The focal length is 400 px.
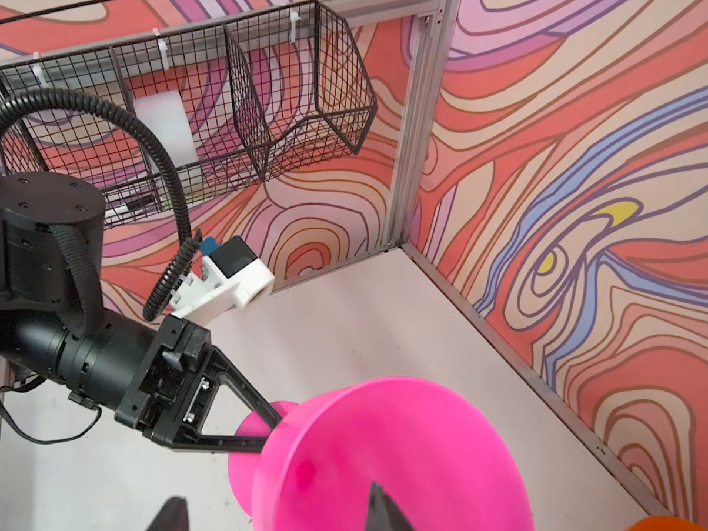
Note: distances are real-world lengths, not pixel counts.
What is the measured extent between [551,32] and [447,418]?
492mm

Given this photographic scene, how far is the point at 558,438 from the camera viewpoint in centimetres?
55.3

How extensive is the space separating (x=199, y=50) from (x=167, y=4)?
0.168ft

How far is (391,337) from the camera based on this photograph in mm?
636

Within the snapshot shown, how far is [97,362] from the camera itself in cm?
21.5

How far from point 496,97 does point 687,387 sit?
375 millimetres

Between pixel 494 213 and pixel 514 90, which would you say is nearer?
pixel 514 90

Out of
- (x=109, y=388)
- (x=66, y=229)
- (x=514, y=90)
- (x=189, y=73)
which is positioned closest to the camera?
(x=66, y=229)

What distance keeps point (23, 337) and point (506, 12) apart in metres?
0.60

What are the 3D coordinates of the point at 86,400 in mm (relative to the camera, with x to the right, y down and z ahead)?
(-172, 82, 221)

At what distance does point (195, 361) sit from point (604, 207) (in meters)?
0.47

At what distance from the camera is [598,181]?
50.9cm

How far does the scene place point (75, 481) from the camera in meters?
0.42

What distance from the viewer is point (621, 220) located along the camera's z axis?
1.637ft

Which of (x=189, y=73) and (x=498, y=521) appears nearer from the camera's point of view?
(x=498, y=521)

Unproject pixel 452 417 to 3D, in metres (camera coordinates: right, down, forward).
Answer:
(0.033, 0.052, 0.149)

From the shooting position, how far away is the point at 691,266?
0.46m

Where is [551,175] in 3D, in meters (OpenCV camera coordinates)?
(0.230, -0.100, 0.552)

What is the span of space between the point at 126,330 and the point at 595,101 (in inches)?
20.07

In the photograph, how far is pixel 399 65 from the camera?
625 millimetres

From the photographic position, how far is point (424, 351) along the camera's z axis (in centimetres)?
62.4

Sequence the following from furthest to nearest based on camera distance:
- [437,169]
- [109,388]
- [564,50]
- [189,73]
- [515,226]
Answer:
[437,169] > [515,226] > [564,50] > [189,73] > [109,388]

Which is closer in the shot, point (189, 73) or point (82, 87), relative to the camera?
point (82, 87)
